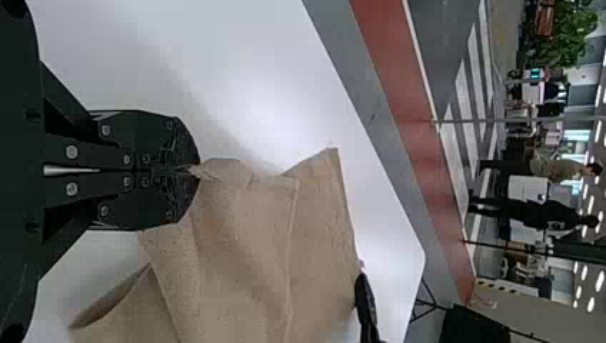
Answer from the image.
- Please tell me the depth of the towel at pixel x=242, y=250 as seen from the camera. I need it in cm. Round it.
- 39 cm
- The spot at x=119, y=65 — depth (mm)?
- 285 mm
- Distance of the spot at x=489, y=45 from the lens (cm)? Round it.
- 605 cm
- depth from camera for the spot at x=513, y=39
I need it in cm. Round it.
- 859 cm
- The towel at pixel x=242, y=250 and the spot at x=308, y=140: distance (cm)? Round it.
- 21 cm
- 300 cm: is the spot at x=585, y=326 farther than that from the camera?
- yes
